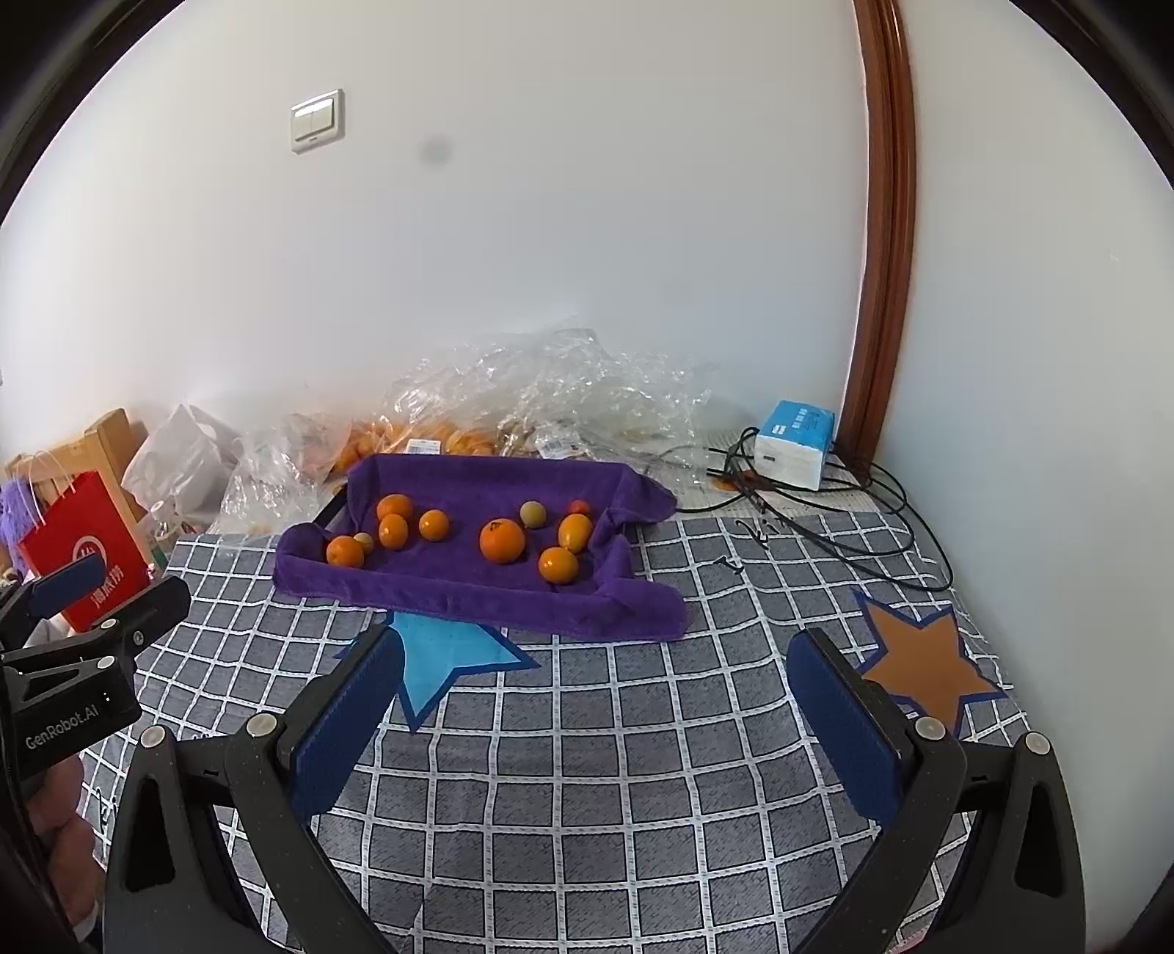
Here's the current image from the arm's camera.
Tell me which is wider in reality: the larger orange at [501, 541] or the blue-white box at [797, 445].
The blue-white box

Which direction on screen, down or up, brings the blue-white box at [797, 445] to the purple towel at [470, 591]?
Down

The small greenish fruit at [533, 514] stays where it is. Does the blue-white box at [797, 445] need to be moved left or right to reach it?
Left

Relative to the purple towel at [470, 591], which way is the blue-white box at [797, 445] in the photo: right or left?
Right

Tell me the move, in the camera's own directions (left/right, up/down, forward/back), that brings the purple towel at [470, 591] to where the larger orange at [501, 541] is. Measure in metres.
Right: 0.015 m, then up: 0.035 m, then forward: 0.055 m

